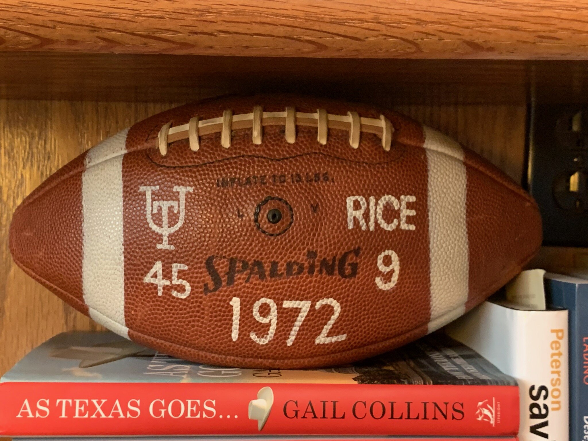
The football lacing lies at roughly 44 cm from the camera.
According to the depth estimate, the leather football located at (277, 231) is 42 cm from the camera.
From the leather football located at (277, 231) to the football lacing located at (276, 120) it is 6 cm.
